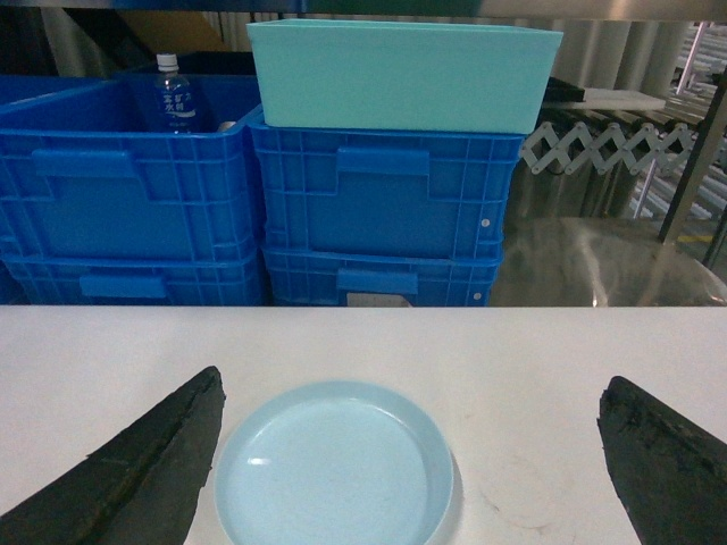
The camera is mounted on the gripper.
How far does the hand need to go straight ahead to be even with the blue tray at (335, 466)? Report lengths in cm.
Approximately 16.8 centimetres

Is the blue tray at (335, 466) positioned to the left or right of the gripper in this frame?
Left

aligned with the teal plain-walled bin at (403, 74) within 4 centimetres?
Yes

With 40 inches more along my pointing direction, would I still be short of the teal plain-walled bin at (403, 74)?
No

